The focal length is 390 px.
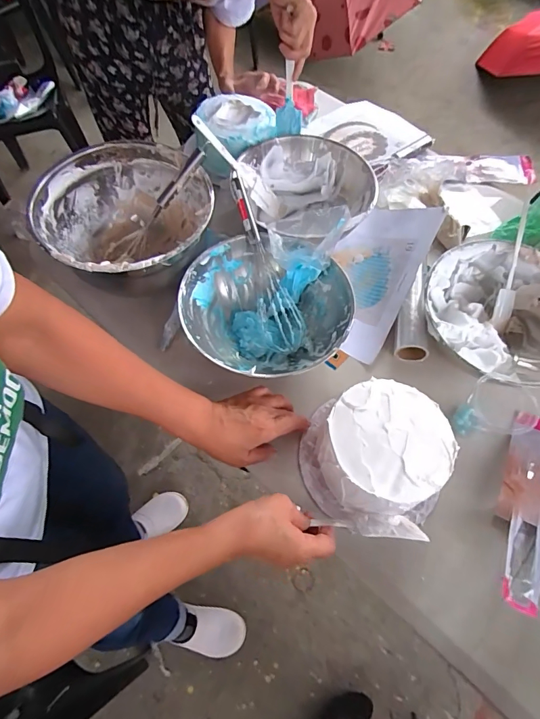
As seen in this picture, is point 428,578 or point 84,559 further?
point 428,578

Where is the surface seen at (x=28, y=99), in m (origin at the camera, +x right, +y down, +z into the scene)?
(-0.992, -1.067, 1.616)

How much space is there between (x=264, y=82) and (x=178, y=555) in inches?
35.76

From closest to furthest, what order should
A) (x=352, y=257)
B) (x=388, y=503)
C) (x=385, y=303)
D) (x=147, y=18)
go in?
(x=388, y=503), (x=385, y=303), (x=352, y=257), (x=147, y=18)

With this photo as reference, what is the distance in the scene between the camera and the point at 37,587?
1.139ft

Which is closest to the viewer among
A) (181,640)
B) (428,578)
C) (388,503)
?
(388,503)

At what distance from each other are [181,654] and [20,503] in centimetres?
93.9

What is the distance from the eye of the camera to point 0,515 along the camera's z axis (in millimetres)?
399

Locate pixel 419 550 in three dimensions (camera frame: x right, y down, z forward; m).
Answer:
(0.194, 0.249, 0.513)

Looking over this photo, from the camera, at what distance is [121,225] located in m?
0.72

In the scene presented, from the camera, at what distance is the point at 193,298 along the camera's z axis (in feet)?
1.97

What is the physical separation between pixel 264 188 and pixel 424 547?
0.65 meters

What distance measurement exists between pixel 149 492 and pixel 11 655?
0.99 m

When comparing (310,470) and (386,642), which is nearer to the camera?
(310,470)

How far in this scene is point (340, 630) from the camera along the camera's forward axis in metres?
1.11

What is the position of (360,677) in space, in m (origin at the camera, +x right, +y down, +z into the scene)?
(0.245, 0.862, 1.067)

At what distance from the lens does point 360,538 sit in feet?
1.67

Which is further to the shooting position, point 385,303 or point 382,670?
point 382,670

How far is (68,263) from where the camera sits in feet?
1.71

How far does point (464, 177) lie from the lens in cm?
83.5

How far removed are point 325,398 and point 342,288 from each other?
16.9cm

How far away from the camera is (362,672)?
1.08 meters

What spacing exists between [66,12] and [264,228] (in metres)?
0.78
